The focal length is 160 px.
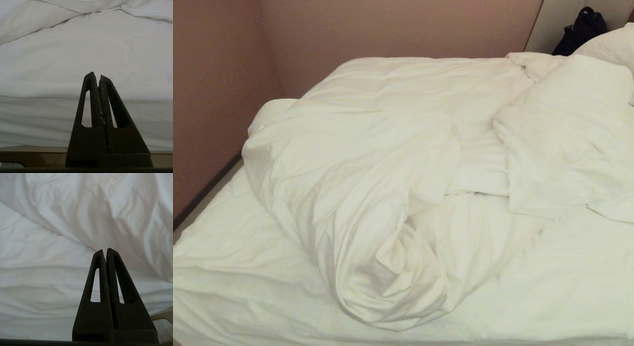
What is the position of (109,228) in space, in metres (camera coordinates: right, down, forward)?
(0.048, -0.066, 0.330)

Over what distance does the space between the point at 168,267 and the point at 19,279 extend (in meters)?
0.299

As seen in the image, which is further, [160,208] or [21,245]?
[21,245]

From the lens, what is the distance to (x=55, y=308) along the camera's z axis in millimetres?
379

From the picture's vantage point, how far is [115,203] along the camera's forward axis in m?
0.313

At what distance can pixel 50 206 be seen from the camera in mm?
394

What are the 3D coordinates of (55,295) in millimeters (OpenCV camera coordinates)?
(-69, 81, 356)

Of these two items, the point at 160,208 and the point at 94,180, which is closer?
the point at 160,208

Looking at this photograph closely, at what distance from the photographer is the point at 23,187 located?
0.400 metres

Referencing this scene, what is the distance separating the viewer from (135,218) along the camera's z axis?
0.289 meters

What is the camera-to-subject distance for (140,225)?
28.0 centimetres

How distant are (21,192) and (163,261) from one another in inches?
14.72

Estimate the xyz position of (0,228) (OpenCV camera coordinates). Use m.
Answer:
(-0.214, -0.078, 0.396)

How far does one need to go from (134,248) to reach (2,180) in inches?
15.40

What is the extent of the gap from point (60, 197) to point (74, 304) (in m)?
0.263

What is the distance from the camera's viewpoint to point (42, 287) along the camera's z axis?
1.143ft

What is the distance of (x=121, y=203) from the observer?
31.1 centimetres

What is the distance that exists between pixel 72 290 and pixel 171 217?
24.8 cm

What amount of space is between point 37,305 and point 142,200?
315 mm

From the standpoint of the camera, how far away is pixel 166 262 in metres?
0.266
